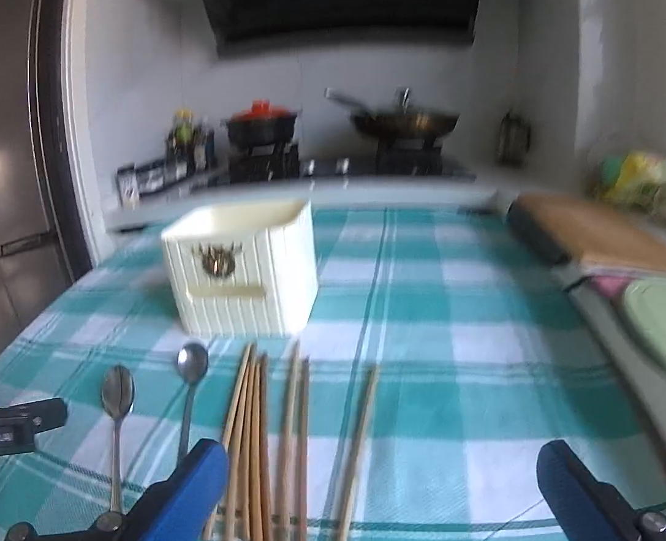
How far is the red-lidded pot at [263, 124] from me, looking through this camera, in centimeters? About 101.7 cm from the camera.
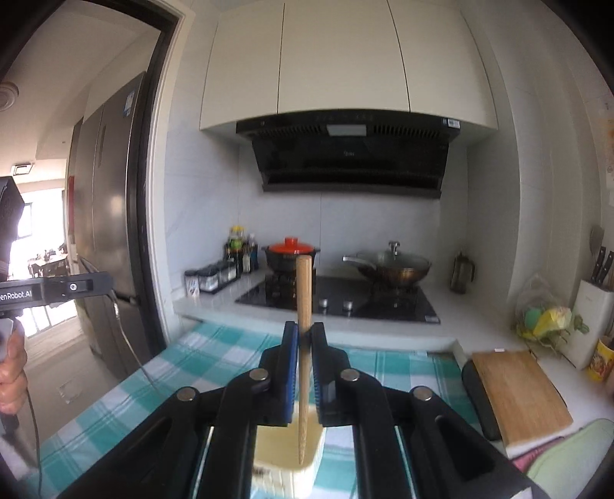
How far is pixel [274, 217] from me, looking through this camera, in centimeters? About 125.6 cm from the camera.
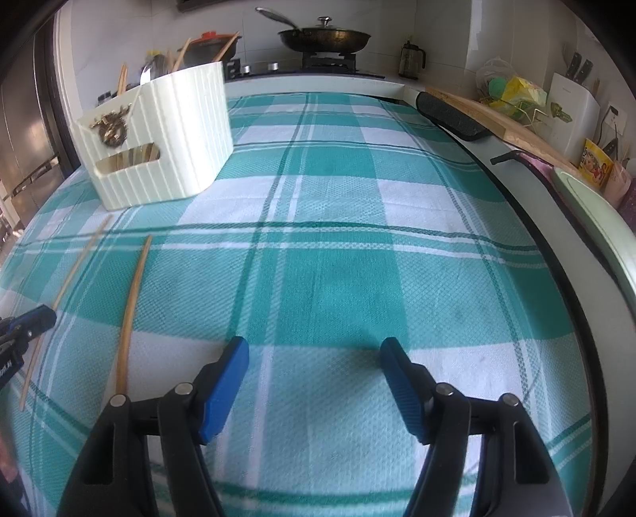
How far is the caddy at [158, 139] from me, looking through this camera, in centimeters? About 15.3 cm from the camera.
